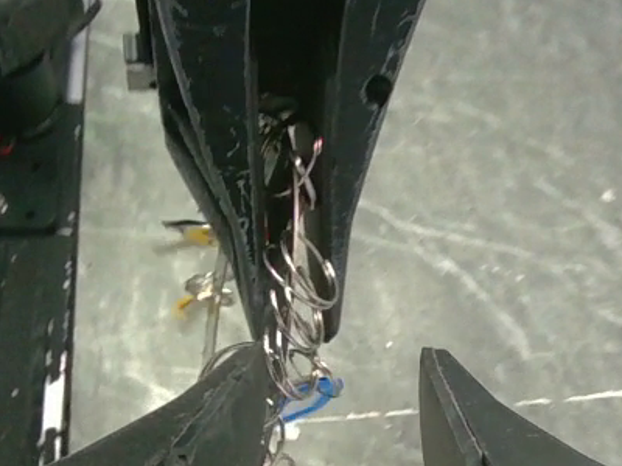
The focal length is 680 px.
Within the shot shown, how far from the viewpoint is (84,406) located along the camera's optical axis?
0.409m

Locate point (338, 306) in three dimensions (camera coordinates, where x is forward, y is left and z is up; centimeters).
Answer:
(20.4, -0.9, -2.3)

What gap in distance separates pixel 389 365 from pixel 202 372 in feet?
0.410

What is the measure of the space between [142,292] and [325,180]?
294 mm

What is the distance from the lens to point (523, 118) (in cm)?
61.3

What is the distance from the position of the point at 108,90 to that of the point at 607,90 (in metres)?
0.466

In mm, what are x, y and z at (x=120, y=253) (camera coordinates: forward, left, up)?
(468, 127, -15)

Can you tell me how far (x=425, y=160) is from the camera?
22.18 inches

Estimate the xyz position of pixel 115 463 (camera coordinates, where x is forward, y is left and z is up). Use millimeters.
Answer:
(83, 24, -28)

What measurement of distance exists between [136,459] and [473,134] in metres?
0.544

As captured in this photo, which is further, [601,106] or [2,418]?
[601,106]

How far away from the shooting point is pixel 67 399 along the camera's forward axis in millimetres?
409

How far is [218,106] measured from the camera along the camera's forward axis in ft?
0.570

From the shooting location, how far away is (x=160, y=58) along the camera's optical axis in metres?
0.195

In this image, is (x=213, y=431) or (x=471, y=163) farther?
(x=471, y=163)

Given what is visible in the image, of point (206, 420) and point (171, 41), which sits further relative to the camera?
point (171, 41)

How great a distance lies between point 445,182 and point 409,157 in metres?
0.036

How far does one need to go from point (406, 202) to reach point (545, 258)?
0.397 feet

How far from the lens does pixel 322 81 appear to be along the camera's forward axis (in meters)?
0.181

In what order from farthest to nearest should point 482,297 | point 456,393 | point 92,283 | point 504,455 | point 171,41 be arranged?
point 482,297 > point 92,283 > point 171,41 > point 456,393 > point 504,455

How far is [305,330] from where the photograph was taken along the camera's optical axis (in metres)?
0.193

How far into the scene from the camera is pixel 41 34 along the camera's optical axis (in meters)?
0.414

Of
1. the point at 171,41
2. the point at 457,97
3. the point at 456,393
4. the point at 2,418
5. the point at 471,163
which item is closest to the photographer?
the point at 456,393
